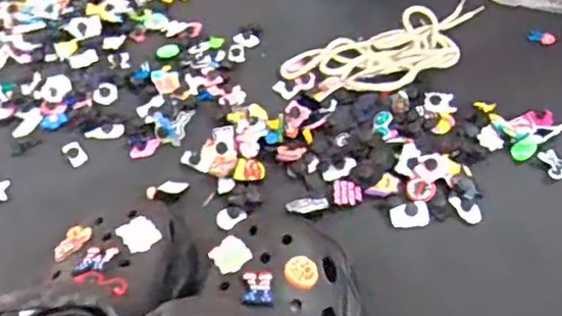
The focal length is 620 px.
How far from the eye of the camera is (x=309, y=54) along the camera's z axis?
0.665 m

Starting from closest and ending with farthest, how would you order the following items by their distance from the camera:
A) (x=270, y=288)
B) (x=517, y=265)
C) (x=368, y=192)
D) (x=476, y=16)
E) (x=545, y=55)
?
(x=270, y=288)
(x=517, y=265)
(x=368, y=192)
(x=545, y=55)
(x=476, y=16)

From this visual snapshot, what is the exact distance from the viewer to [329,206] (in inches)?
20.91

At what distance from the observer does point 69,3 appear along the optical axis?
30.65 inches

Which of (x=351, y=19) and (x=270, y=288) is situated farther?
(x=351, y=19)

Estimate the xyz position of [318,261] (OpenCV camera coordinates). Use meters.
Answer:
(0.026, 0.069, 0.421)

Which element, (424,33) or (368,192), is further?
(424,33)

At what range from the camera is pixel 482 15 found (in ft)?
2.340

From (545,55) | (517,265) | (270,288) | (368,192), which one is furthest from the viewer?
(545,55)

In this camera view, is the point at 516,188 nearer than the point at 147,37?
Yes

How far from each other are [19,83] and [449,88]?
0.447 meters

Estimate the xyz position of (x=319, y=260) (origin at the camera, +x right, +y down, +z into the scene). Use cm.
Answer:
(2.7, 6.8, 42.3)

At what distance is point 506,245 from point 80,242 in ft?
1.057

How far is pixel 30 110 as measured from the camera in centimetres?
65.8

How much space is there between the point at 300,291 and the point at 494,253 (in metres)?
0.183

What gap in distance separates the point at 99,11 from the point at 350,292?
503 millimetres

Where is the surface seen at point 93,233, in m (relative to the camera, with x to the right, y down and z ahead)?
(-0.129, 0.052, 0.453)

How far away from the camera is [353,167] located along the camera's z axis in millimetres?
548

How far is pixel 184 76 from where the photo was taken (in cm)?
66.3

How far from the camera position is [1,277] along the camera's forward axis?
1.794ft

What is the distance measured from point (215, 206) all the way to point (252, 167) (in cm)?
4.7

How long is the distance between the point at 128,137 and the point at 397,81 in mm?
272

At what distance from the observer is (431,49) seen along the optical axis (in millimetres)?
650
